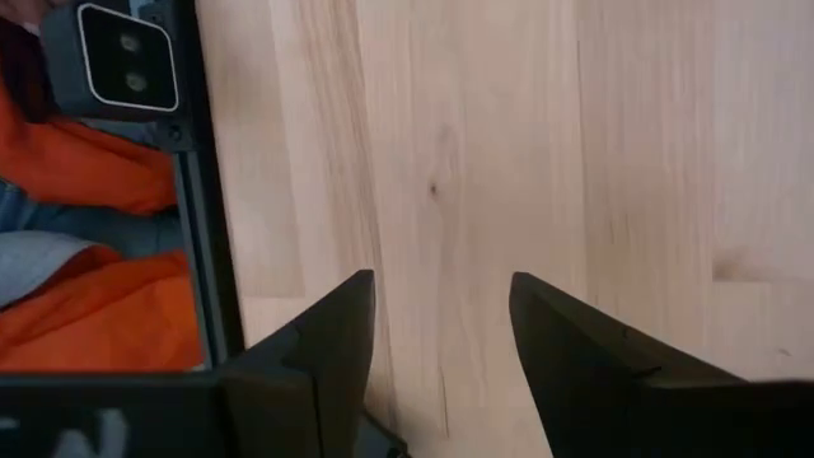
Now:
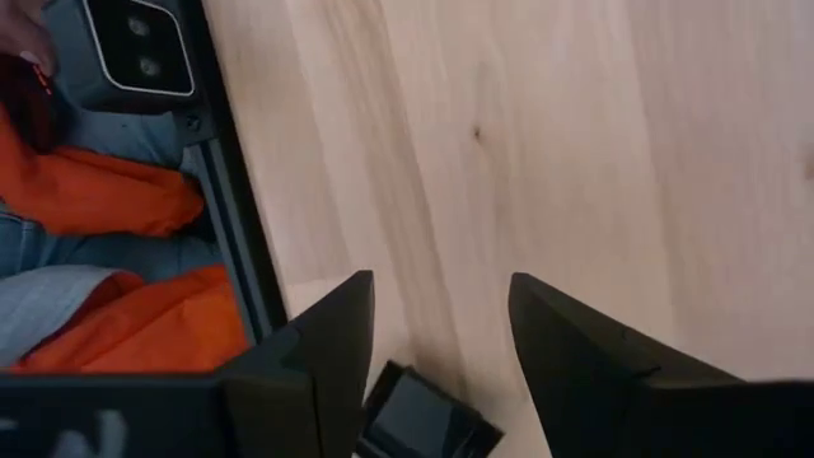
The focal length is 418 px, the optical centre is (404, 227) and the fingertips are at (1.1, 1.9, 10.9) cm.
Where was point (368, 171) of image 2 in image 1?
[330, 203]
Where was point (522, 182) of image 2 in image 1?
[467, 229]
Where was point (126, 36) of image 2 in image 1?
[116, 51]
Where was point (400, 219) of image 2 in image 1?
[353, 252]
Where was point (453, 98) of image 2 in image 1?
[416, 155]
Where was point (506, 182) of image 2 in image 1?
[454, 230]
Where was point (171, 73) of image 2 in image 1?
[156, 88]
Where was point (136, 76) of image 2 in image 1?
[121, 92]
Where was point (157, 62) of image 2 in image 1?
[144, 78]
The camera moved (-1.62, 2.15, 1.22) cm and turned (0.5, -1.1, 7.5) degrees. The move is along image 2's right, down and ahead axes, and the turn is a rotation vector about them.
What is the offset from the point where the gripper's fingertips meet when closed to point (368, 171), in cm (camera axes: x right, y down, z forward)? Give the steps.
Same point in image 1: (330, 203)
Lens distortion: small
Without the rotation = (330, 203) rotated by (-0.5, 1.1, -7.5) degrees = (336, 216)
Disparity in y = 216 - 171 = 45 px
Pixels from centre = 216 - 227 = -11 px
Depth = (focal length · move down - pixels from centre · move ahead) / disparity = (418 · 2.15 - (-11) · 1.22) / 45 = (898.7 - (-13.42)) / 45 = 912.12 / 45 = 20.3 cm
Right of the camera = (x - centre x) · depth / focal length = (368 - 404) · 20.3 / 418 = -1.7 cm
Down from the camera = (y - centre y) · depth / focal length = (171 - 227) · 20.3 / 418 = -2.7 cm
Offset = (right, down, depth) - fingertips = (-1.7, -2.7, 20.3) - (1.1, 1.9, 10.9) = (-2.8, -4.6, 9.4) cm
Would the fingertips close on that exact spot? no
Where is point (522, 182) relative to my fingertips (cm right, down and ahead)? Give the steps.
Same point in image 1: (467, 229)
Lens distortion: small
Without the rotation = (467, 229) rotated by (-0.5, 1.1, -7.5) degrees = (475, 224)
Disparity in x = 475 - 522 = -47 px
Pixels from centre = 475 - 404 = 71 px
Depth = (focal length · move right - pixels from centre · move ahead) / disparity = (418 · (-1.62) - 71 · 1.22) / (-47) = (-677.16 - 86.62) / (-47) = -763.78 / (-47) = 16.3 cm
Right of the camera = (x - centre x) · depth / focal length = (522 - 404) · 16.3 / 418 = 4.6 cm
Down from the camera = (y - centre y) · depth / focal length = (182 - 227) · 16.3 / 418 = -1.8 cm
Offset = (right, down, depth) - fingertips = (4.6, -1.8, 16.3) - (1.1, 1.9, 10.9) = (3.5, -3.7, 5.4) cm
Would the fingertips close on that exact spot? no
